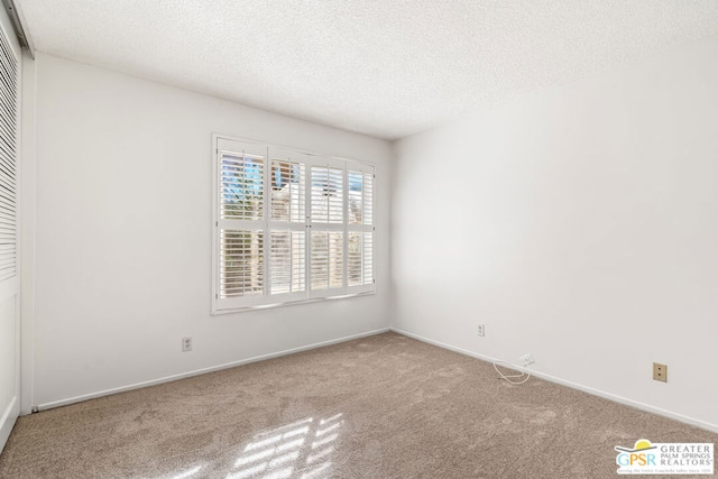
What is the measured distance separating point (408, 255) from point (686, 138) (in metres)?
2.61

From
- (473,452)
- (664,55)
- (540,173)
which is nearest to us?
(473,452)

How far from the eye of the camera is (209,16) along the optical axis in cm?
199

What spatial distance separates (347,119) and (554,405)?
3090mm

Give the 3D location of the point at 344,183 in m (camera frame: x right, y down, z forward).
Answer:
(-0.16, -0.63, 3.98)

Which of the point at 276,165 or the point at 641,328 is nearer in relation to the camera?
the point at 641,328

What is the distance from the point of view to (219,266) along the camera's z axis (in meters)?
3.12

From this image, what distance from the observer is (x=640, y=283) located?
7.99 ft

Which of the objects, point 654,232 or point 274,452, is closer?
point 274,452

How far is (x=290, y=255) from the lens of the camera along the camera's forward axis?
3.53 m

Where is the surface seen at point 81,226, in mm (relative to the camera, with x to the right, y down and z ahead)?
(-1979, -96, 2510)

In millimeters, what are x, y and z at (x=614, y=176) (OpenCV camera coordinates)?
(1852, -456, 2555)

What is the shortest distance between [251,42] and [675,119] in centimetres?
279

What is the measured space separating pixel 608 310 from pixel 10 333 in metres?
3.94

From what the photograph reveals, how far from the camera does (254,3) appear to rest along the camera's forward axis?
188 centimetres

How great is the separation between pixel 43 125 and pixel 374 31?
2.29 meters

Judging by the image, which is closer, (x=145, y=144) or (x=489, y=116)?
(x=145, y=144)

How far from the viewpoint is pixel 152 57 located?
2447 millimetres

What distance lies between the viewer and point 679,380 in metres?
2.27

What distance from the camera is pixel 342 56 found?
2.42 m

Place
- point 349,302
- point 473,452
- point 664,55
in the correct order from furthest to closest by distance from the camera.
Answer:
point 349,302 → point 664,55 → point 473,452

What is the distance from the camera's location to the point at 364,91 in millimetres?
2984

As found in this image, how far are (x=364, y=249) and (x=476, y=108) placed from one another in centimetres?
193
